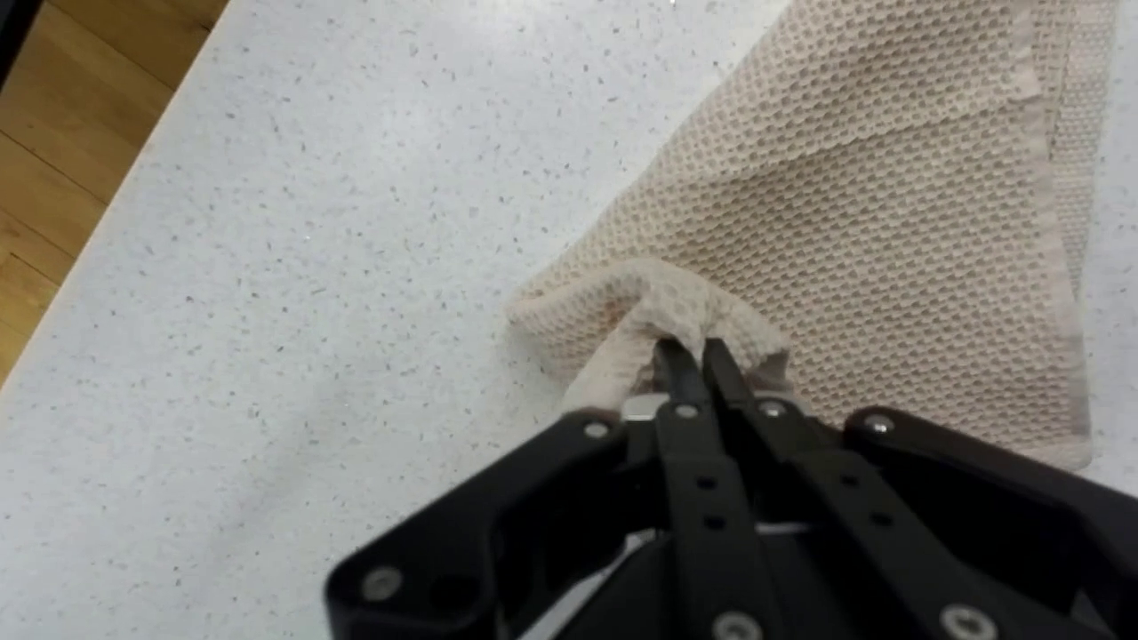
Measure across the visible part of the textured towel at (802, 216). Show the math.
True size ≈ 19.2 cm
Opposite edges: (611, 205), (1086, 233)
Size in pixels = √((1086 - 611)² + (233 - 205)²) = 476 px
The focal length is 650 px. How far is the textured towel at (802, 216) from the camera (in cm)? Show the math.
Depth = focal length × true size / size in pixels = 650 × 19.2 / 476 = 26.2 cm
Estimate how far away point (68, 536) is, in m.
0.296
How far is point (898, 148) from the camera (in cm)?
24.9
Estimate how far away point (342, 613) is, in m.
0.080
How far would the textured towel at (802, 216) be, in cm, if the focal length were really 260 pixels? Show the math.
Depth = focal length × true size / size in pixels = 260 × 19.2 / 476 = 10.5 cm
